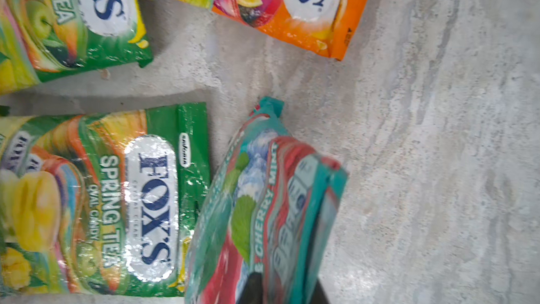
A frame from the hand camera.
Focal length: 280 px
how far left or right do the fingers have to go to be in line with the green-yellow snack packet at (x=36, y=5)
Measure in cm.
16.1 centimetres to the left

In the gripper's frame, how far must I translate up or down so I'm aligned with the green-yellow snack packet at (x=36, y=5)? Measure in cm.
7.4 centimetres up

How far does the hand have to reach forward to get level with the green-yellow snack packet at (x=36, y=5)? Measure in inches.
5.6 inches

